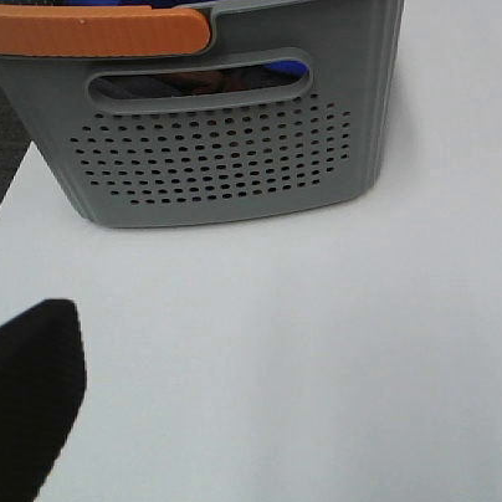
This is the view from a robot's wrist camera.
Q1. Which way must you shift to be aligned with the grey basket at (230,159): left or right? Answer in a sentence.
A1. For alignment with the grey basket at (230,159), the direction of travel is left.

